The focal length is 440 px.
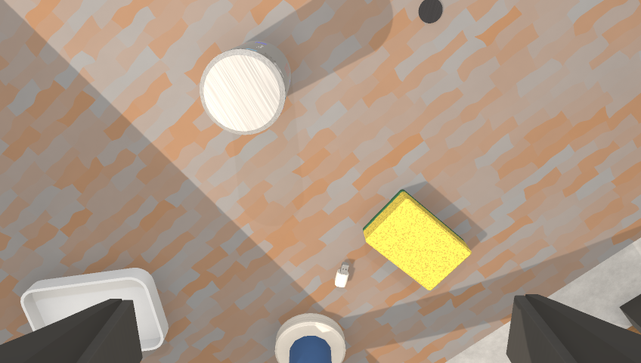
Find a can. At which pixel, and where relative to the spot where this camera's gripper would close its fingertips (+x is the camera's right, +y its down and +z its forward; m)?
[246, 87], offset (-0.057, -0.106, 0.230)

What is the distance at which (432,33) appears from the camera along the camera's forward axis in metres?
0.44

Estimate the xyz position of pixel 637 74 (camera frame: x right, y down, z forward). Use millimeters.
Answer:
(332, -112, 458)

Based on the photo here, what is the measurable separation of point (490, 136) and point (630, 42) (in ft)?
0.53

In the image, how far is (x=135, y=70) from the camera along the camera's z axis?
1.457 ft

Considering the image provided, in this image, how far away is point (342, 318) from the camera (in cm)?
55.9

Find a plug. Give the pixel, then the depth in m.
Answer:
(342,275), 0.521 m

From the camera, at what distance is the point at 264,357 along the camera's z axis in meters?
0.58

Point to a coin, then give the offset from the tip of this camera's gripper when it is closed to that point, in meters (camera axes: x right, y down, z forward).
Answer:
(430,10), offset (0.107, -0.201, 0.327)

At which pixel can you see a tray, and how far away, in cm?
(93,290), 53.2 cm

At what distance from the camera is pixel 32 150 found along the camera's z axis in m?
0.47

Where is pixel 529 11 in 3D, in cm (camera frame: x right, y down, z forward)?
(20.7, -16.8, 43.3)

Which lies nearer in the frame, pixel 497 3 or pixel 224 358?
pixel 497 3

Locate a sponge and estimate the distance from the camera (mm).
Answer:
(416,240), 487 mm

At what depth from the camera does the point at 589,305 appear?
58.41 inches

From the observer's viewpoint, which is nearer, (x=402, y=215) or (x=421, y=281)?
(x=402, y=215)

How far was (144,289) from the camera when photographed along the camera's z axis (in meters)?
0.51

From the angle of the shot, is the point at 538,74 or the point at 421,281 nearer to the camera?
the point at 538,74

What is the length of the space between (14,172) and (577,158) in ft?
2.05

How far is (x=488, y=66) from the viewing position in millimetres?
451

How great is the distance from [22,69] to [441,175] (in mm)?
453

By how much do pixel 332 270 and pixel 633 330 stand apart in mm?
1489
